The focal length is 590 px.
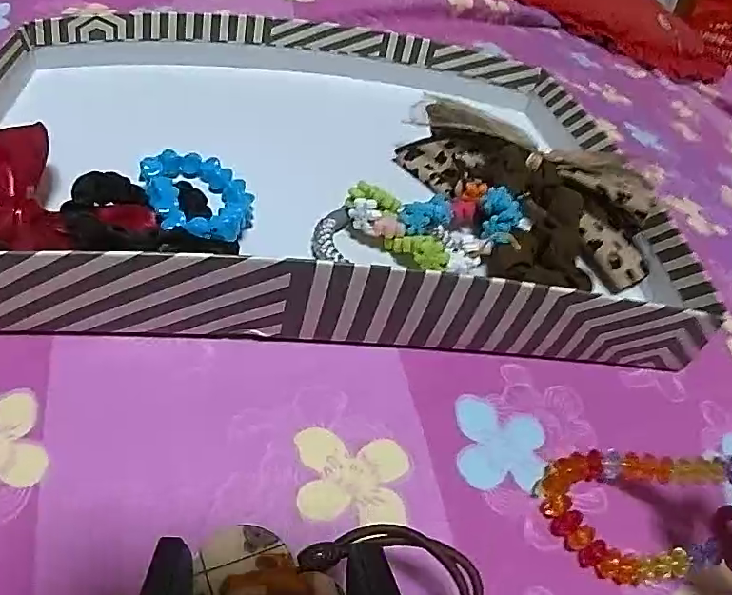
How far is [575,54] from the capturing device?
1.953 ft

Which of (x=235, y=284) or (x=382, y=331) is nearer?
(x=235, y=284)

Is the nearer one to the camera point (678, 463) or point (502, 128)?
point (678, 463)

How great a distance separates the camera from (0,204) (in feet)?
0.604

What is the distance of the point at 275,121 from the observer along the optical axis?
298 millimetres

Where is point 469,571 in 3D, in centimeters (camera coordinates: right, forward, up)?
(3.1, 14.9, -7.4)

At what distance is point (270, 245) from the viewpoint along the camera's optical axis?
22.5 centimetres

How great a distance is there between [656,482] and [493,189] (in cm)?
13.4

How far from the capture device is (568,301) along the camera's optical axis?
0.191 m

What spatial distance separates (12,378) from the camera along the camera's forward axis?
0.521ft

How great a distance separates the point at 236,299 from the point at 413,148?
0.149m

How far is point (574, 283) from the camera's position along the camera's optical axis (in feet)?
0.754

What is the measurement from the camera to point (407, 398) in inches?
7.46

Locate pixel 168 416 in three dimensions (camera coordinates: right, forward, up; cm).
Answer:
(-5.8, 16.4, -3.4)

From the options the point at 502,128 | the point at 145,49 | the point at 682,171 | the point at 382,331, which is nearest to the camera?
the point at 382,331

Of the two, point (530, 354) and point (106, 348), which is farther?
point (530, 354)

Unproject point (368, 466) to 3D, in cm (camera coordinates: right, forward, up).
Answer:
(0.1, 16.8, -4.9)

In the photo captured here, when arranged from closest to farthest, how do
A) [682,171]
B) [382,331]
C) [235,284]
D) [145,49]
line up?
[235,284] → [382,331] → [145,49] → [682,171]

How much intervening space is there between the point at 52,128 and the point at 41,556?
0.221 m

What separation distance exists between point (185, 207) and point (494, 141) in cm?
15.5

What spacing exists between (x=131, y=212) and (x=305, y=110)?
148 millimetres

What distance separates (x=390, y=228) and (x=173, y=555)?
0.157 meters

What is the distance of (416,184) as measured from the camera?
0.283 metres
